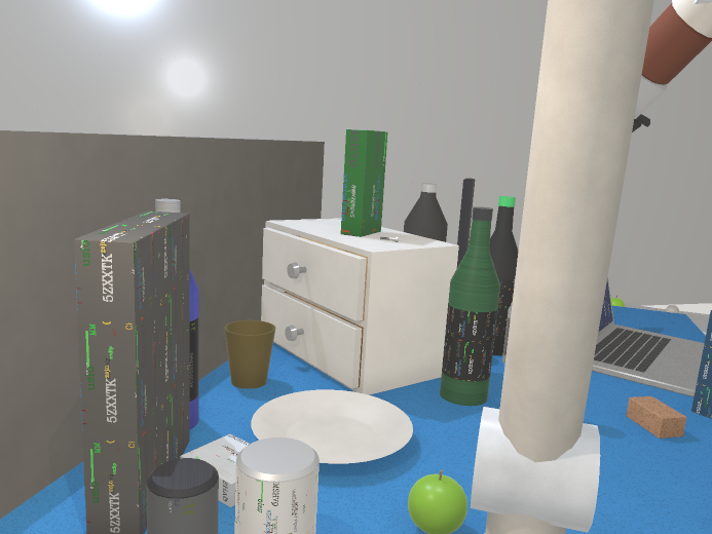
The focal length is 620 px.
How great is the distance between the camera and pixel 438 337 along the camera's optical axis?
102.8 centimetres

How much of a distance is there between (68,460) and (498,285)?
0.664m

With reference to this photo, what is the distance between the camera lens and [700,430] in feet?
2.959

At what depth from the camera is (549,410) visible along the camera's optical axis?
457 mm

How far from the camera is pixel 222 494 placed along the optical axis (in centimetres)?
65.6

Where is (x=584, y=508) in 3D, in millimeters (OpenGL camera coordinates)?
(173, -183, -461)

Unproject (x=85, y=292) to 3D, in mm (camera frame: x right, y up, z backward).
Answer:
(-234, -22, -535)

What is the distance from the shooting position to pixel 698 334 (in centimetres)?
140.3

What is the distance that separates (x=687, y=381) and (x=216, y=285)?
2.910ft

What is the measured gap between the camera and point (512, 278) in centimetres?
115.1

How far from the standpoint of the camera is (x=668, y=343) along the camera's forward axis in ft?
4.196

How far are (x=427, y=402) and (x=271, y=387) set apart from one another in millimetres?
246

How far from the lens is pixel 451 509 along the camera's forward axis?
60.1 centimetres

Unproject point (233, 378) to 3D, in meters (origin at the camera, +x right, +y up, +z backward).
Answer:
(-0.191, -0.174, -0.960)

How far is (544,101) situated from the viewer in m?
0.411

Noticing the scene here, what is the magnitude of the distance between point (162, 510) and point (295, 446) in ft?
0.484

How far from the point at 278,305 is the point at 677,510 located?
0.699m

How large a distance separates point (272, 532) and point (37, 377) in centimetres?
43.1
